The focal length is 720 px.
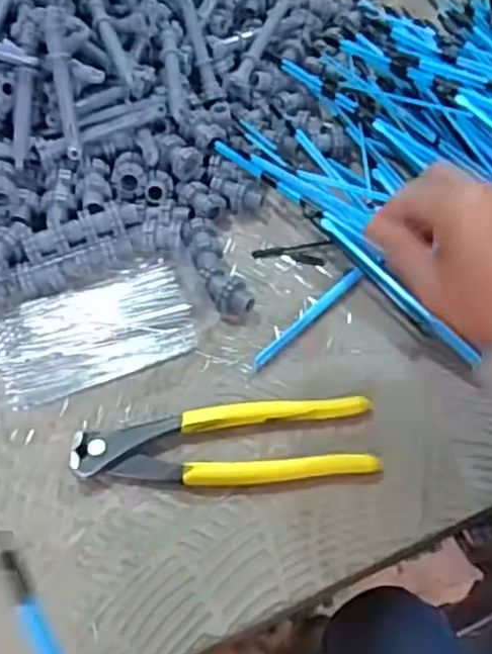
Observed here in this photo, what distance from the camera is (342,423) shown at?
418 mm

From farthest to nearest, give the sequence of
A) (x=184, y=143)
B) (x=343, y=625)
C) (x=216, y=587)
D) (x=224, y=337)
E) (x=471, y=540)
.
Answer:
(x=471, y=540), (x=343, y=625), (x=184, y=143), (x=224, y=337), (x=216, y=587)

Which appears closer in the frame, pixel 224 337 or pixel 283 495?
pixel 283 495

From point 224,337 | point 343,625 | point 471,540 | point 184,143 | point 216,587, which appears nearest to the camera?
point 216,587

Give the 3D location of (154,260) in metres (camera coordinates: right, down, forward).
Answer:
(-0.062, -0.045, 0.488)

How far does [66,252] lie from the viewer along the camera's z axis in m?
0.471

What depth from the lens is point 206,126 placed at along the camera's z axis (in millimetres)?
520

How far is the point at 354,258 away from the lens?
1.527 ft

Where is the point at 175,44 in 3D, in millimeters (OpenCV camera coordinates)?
(-53, -211, 535)

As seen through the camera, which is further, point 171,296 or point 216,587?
point 171,296

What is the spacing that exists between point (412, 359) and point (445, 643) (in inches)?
9.24

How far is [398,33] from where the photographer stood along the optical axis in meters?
0.500

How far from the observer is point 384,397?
42.3cm

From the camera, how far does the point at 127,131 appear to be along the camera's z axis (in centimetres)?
51.8

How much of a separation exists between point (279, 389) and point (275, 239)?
4.71 inches

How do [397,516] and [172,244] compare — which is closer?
[397,516]

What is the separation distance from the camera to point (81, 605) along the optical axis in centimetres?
37.2

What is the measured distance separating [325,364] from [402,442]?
69mm

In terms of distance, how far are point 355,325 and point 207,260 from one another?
0.107 metres

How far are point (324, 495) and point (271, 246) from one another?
18.2 centimetres

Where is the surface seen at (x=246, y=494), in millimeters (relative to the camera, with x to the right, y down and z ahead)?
(0, 92, 399)

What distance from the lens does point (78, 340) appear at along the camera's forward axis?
46.6cm

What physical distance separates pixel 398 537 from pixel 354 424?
0.222 feet
